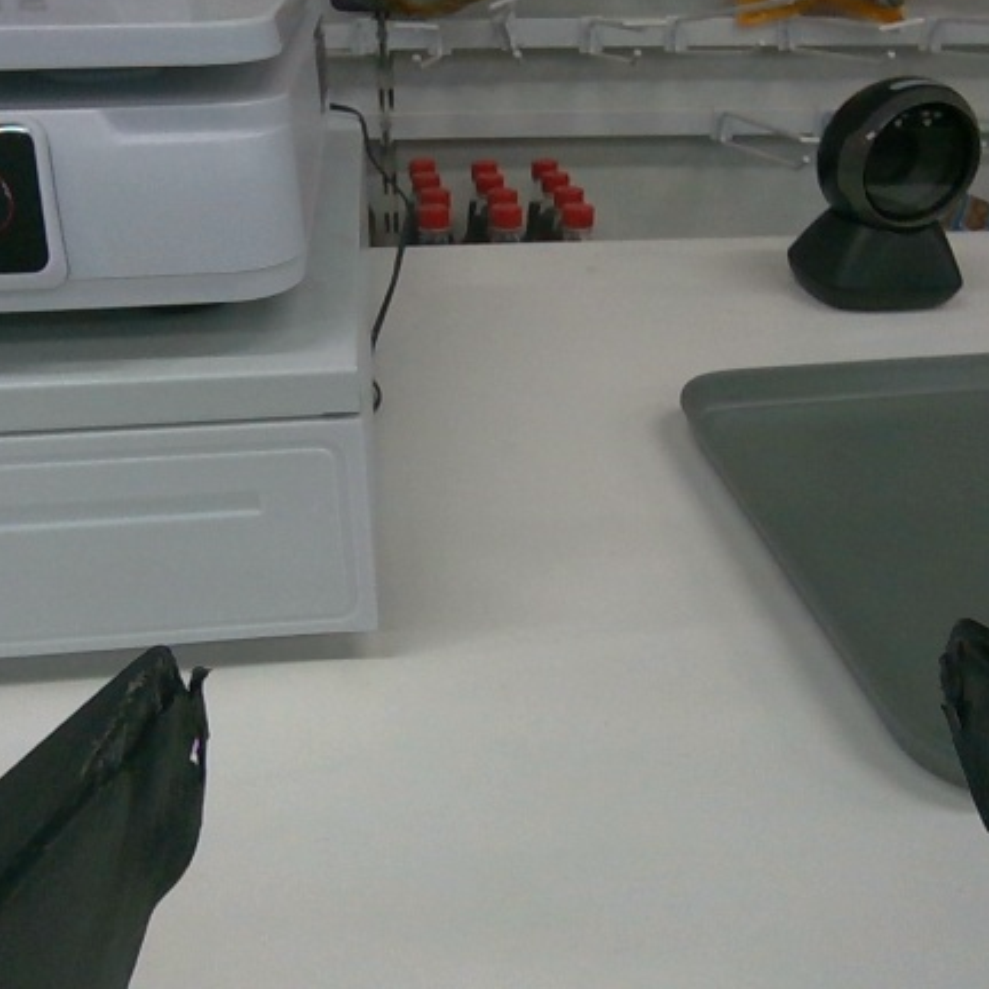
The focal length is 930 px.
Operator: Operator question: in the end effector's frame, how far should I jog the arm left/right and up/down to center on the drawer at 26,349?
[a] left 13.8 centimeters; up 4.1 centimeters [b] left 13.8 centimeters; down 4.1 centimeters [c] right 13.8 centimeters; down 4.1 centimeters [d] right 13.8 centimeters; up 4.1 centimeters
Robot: b
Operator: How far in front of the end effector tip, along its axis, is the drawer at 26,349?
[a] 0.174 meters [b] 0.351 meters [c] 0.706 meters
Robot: a
